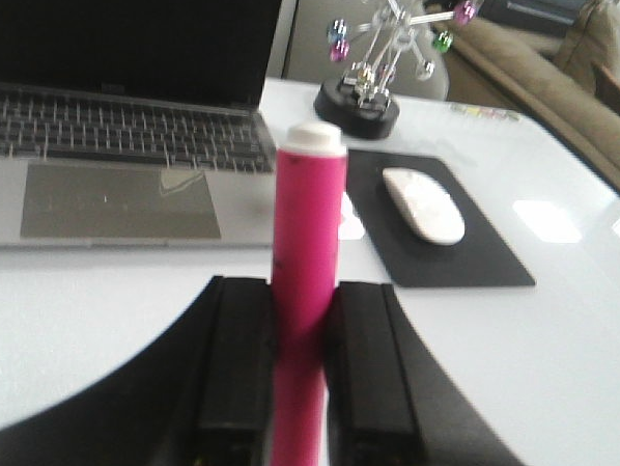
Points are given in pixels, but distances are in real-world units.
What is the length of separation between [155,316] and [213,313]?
257mm

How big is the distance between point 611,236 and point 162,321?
55.5 centimetres

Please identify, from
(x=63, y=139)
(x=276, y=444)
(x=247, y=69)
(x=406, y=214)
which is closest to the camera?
(x=276, y=444)

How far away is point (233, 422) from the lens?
2.96 inches

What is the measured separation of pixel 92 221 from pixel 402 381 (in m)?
0.332

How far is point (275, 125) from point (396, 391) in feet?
1.675

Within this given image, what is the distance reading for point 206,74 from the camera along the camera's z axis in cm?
51.9

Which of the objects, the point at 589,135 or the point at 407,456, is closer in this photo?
the point at 407,456

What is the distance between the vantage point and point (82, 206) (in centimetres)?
37.5

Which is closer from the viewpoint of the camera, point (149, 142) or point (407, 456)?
point (407, 456)

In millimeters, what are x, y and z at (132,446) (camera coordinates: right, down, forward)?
(-22, 26, 64)

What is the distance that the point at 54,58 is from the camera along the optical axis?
46.0cm

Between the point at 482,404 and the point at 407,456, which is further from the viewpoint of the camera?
the point at 482,404

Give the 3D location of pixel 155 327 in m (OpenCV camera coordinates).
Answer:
(-0.101, 0.061, 0.334)

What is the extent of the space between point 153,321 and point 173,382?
0.274m

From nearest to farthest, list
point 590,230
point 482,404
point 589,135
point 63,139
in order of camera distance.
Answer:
point 482,404
point 63,139
point 590,230
point 589,135

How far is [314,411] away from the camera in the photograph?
11.8 cm

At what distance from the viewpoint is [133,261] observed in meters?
0.366

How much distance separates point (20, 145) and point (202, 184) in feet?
0.473

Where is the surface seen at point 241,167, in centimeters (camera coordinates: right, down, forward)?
(-6.5, -6.1, 47.3)

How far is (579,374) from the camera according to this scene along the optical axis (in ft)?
1.428

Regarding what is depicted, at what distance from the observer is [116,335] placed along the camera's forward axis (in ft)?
1.054

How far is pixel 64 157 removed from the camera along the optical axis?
40.6 cm
